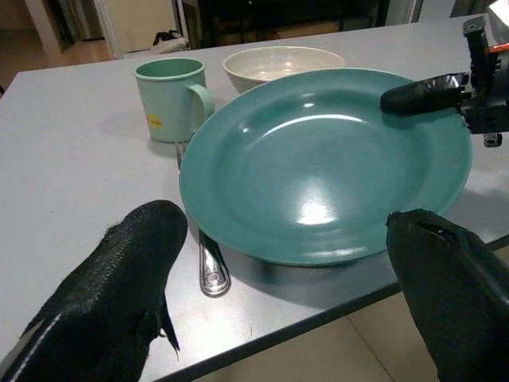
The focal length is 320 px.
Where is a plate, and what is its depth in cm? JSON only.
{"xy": [296, 173], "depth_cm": 28.5}
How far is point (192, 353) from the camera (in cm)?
19.3
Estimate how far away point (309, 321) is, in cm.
21.0
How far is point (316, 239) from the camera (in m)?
0.227
